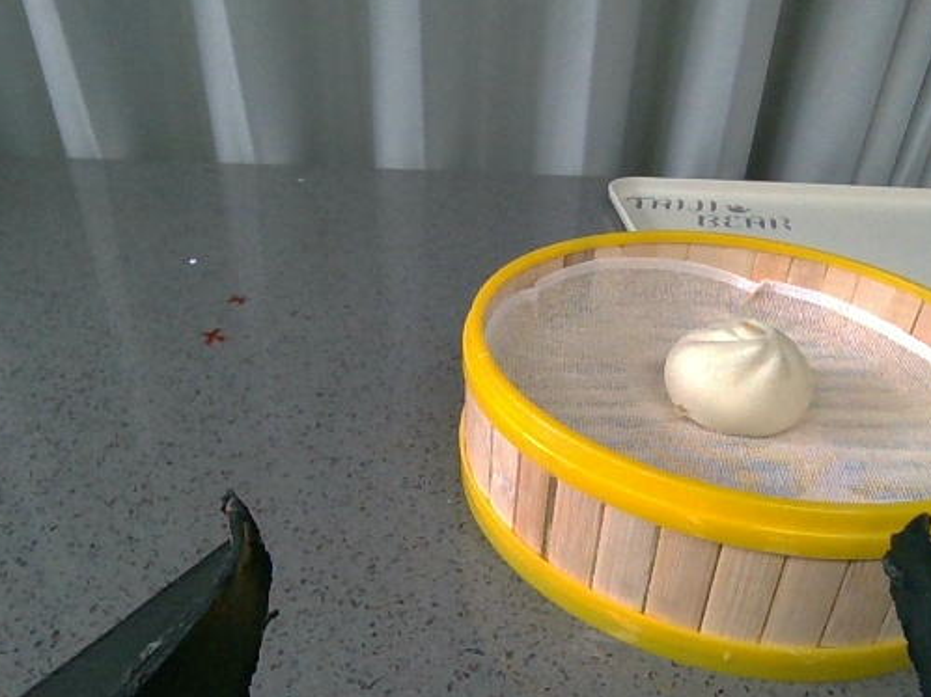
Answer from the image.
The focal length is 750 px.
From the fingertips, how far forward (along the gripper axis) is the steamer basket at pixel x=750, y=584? 79 mm
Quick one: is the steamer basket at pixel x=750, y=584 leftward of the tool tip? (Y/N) N
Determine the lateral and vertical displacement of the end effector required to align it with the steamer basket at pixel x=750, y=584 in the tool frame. right 61 mm, then down 82 mm
